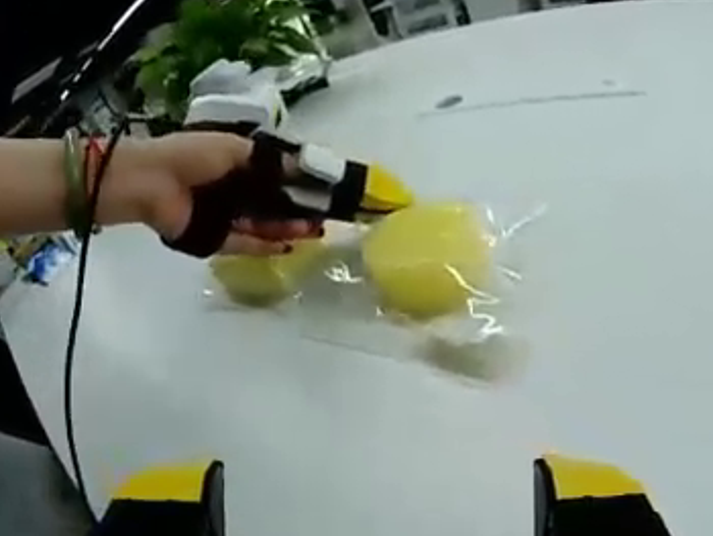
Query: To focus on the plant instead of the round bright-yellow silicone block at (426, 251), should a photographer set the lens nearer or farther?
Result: Farther.
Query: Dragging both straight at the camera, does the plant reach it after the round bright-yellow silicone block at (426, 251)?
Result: Yes.
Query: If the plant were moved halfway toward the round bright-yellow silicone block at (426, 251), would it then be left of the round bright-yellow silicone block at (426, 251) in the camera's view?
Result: Yes.
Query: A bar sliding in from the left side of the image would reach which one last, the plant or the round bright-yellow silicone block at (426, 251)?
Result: The round bright-yellow silicone block.
